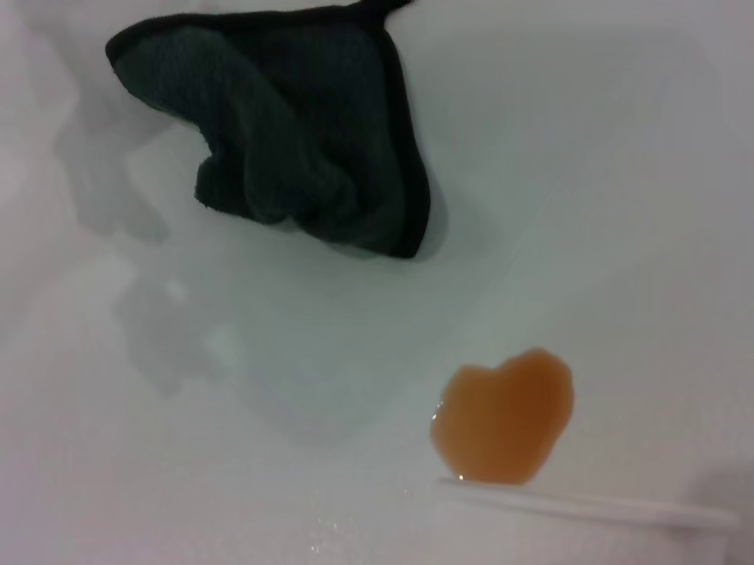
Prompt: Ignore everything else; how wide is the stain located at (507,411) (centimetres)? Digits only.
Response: 3.8

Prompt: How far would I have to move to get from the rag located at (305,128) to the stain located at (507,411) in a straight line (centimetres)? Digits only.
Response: 12.1

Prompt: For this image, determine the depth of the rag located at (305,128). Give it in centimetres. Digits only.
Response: 25.6

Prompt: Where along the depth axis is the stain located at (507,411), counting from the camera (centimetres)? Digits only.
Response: 22.7

